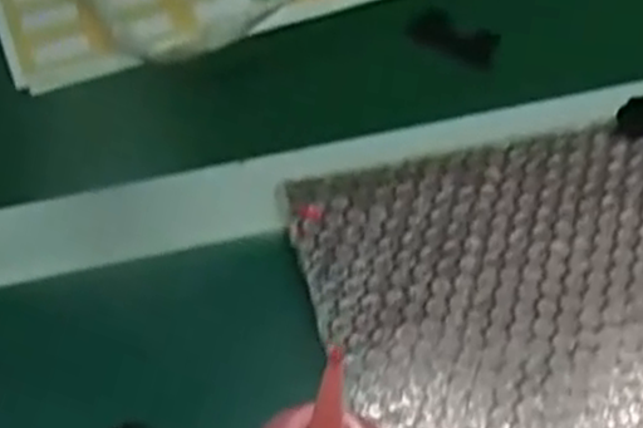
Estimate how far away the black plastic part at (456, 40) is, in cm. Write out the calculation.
Endpoints: (409, 21), (494, 56)
Real size ≈ 5.6 cm
Size in pixels = √((494 - 409)² + (56 - 21)²) = 92 px
Focal length ≈ 940 px
Depth = focal length × real size / size in pixels = 940 × 5.6 / 92 = 57.2 cm
